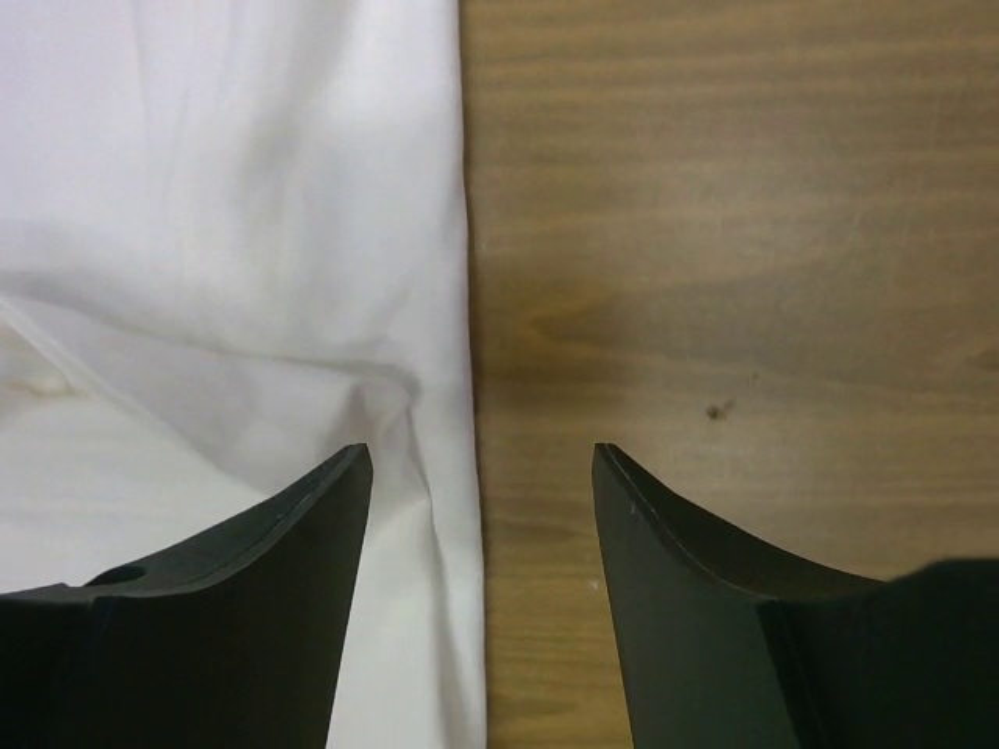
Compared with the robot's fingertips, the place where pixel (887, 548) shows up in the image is lower.
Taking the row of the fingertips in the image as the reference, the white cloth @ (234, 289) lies above it.
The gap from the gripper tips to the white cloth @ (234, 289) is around 0.11 m.
